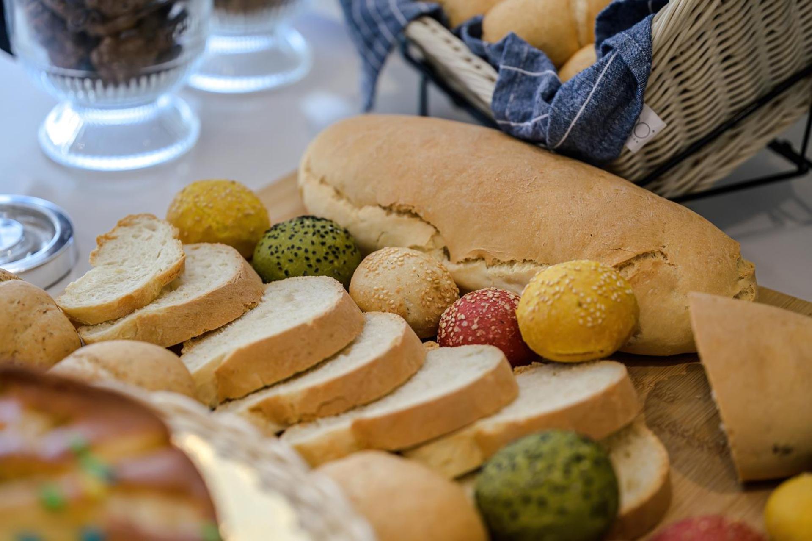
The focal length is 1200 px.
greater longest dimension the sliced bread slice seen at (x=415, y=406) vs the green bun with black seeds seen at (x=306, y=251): the sliced bread slice
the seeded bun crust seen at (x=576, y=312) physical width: 6.0 cm
